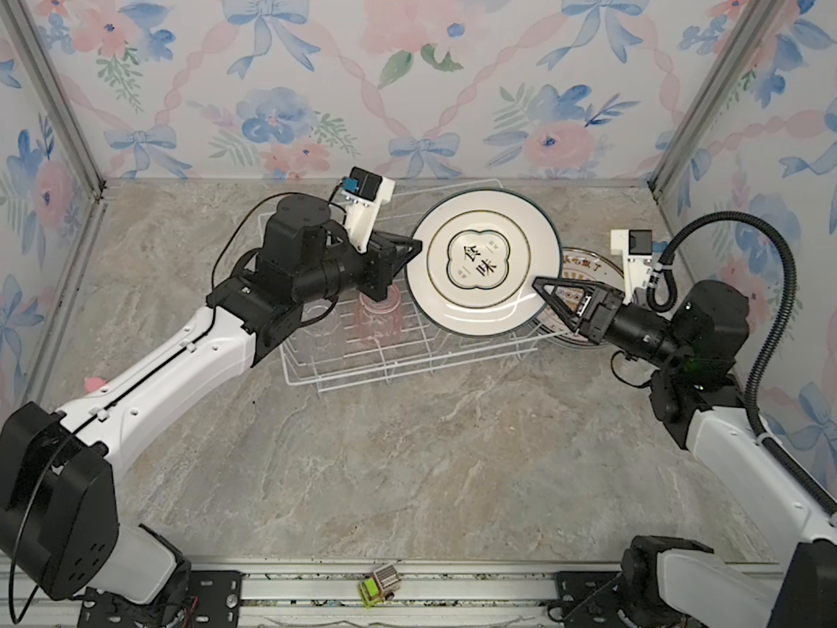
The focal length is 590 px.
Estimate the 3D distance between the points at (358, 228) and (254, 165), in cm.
59.9
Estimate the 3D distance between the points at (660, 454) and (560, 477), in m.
0.159
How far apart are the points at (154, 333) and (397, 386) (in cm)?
42.1
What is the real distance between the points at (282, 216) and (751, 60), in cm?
89.9
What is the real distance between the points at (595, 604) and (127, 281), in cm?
87.4
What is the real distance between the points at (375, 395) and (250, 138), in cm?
56.4
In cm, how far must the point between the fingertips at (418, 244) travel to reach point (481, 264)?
8.9
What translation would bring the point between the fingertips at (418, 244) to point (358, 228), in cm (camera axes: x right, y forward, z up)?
-7.9, -7.2, 1.8
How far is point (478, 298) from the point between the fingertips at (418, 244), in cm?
11.0
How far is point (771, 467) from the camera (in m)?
0.515
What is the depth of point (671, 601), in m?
0.634
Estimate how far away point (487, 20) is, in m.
0.991
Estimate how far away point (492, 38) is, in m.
1.019
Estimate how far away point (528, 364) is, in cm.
97.4
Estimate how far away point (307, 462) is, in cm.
87.3
